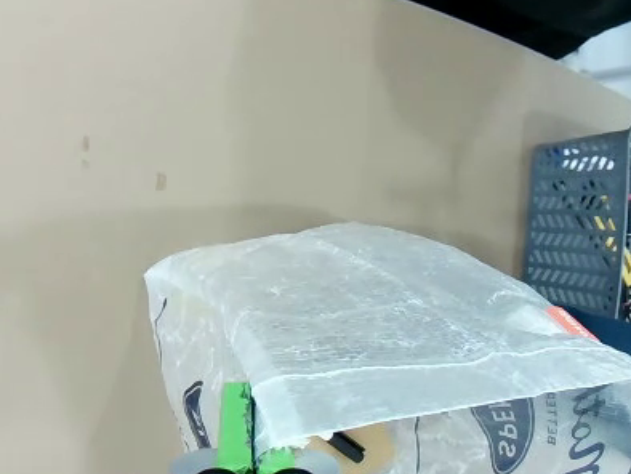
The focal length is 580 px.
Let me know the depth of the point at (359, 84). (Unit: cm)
35.6

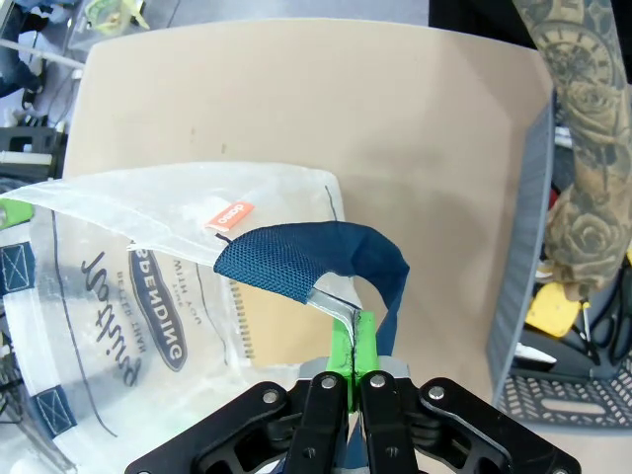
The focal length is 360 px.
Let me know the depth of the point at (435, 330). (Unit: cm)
28.8

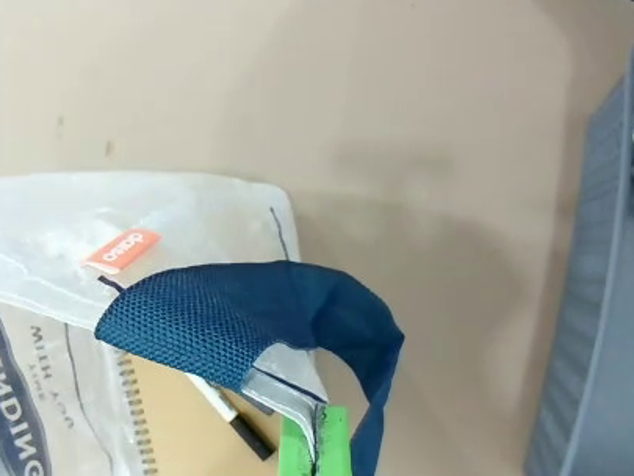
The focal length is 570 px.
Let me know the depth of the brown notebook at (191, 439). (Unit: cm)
31.4

